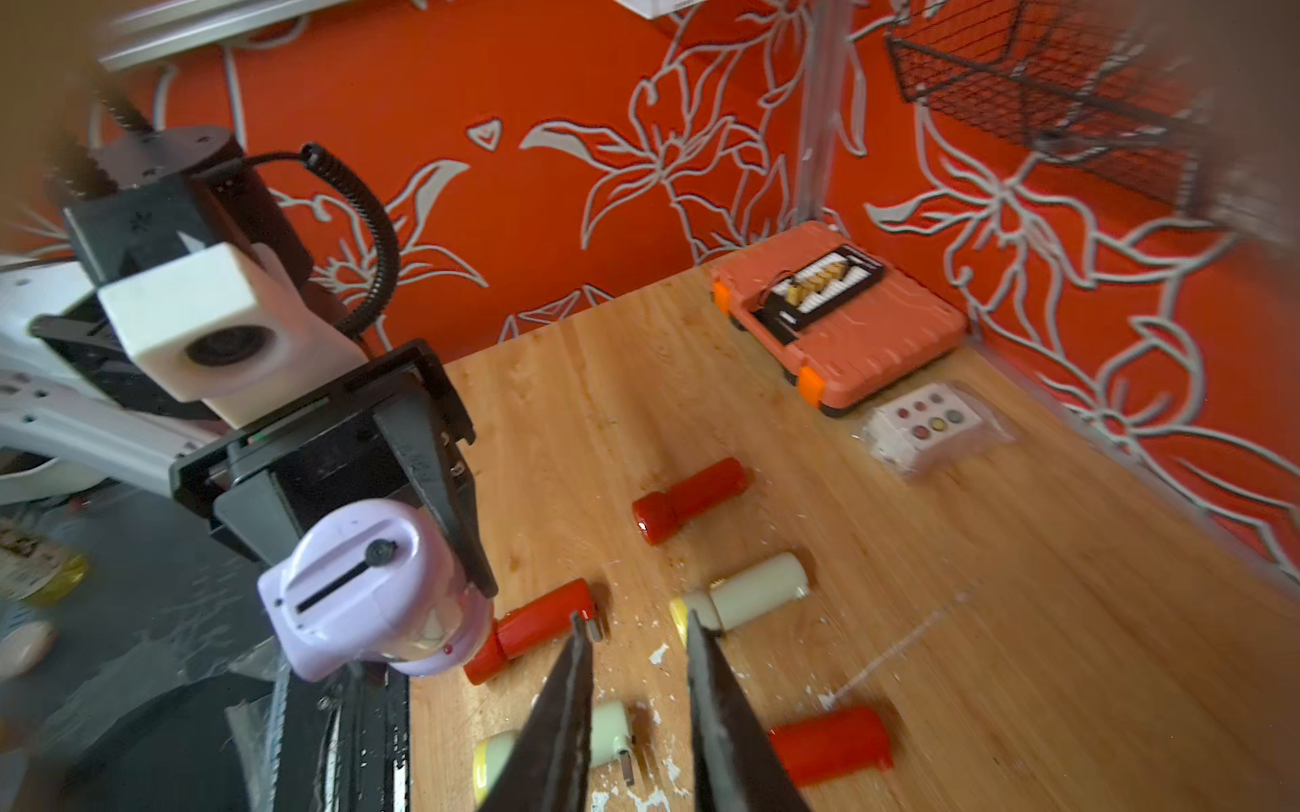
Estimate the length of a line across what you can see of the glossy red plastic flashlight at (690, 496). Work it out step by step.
Real span ≈ 12.4 cm
Opposite edges: (638, 527), (743, 467)
Apparent span = √((743 - 638)² + (527 - 467)²) = 121 px
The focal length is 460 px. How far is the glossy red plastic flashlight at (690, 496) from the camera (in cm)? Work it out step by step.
Distance from the camera = focal length × real span / apparent span = 460 × 12.4 / 121 = 47.1 cm
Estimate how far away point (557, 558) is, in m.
0.485
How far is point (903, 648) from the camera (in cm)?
38.6
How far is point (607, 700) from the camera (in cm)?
39.7
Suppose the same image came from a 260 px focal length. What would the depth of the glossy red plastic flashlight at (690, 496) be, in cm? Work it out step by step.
Distance from the camera = focal length × real span / apparent span = 260 × 12.4 / 121 = 26.6 cm
